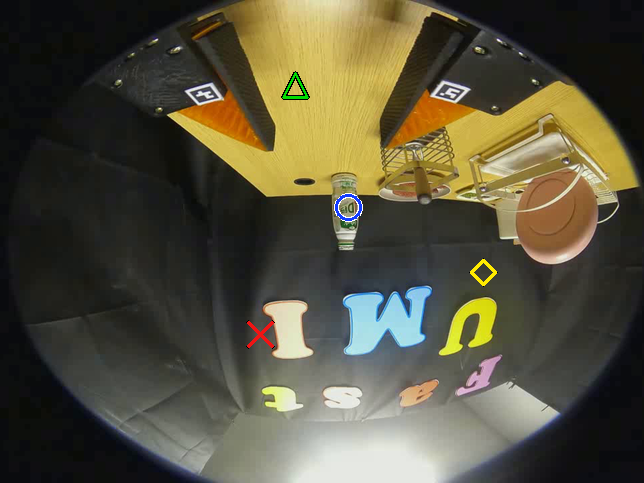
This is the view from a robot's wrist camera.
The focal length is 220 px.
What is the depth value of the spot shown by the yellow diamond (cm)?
About 71.5 centimeters.
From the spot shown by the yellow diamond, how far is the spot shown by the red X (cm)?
About 92.3 centimeters.
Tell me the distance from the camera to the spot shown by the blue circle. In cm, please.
About 48.6 centimeters.
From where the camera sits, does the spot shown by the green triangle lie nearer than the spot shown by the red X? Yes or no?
Yes.
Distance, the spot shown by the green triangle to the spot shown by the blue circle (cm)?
About 34.8 centimeters.
